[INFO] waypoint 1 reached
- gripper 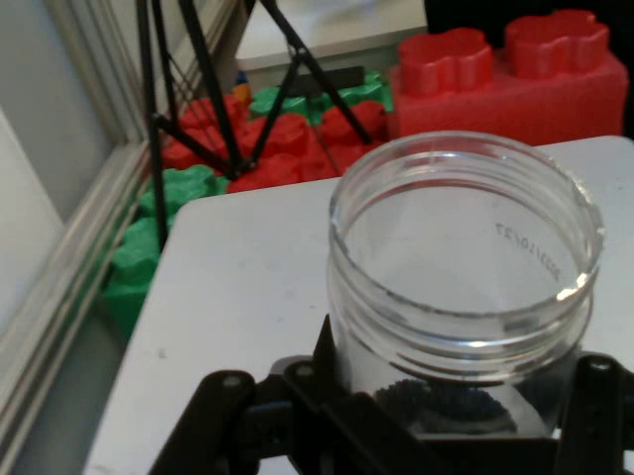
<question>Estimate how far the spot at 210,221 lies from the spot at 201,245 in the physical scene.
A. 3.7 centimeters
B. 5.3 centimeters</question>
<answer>B. 5.3 centimeters</answer>
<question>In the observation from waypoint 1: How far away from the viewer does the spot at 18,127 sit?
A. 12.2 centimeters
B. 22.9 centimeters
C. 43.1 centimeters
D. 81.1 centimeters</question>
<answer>D. 81.1 centimeters</answer>
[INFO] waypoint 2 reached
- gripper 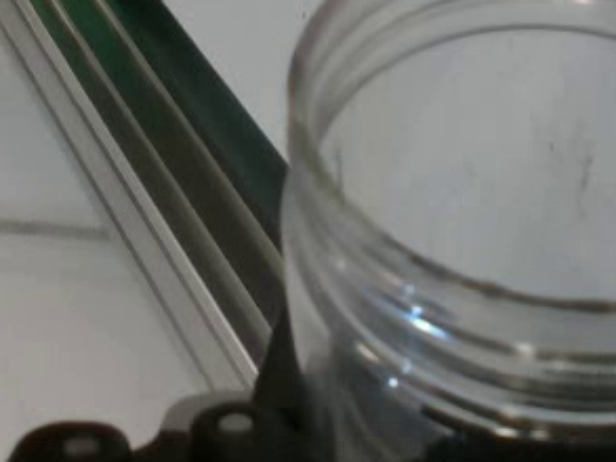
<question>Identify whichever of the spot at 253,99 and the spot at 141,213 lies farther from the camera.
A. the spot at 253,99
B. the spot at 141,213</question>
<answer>B. the spot at 141,213</answer>
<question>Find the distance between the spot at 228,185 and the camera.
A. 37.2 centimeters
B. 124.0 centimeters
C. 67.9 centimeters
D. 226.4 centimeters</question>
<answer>C. 67.9 centimeters</answer>
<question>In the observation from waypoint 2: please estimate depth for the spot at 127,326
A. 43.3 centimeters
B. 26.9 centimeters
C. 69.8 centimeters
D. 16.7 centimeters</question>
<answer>C. 69.8 centimeters</answer>
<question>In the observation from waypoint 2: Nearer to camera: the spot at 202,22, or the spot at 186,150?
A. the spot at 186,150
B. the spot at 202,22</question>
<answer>B. the spot at 202,22</answer>
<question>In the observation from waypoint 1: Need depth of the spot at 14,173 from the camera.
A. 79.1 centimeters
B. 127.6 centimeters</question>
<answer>A. 79.1 centimeters</answer>
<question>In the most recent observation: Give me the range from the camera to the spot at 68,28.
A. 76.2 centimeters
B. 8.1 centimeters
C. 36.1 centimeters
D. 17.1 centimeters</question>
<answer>A. 76.2 centimeters</answer>
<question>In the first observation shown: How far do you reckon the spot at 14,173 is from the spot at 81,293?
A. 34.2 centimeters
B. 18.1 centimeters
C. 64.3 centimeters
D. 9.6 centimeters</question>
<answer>B. 18.1 centimeters</answer>
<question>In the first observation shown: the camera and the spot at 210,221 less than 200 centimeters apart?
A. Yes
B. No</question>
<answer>A. Yes</answer>
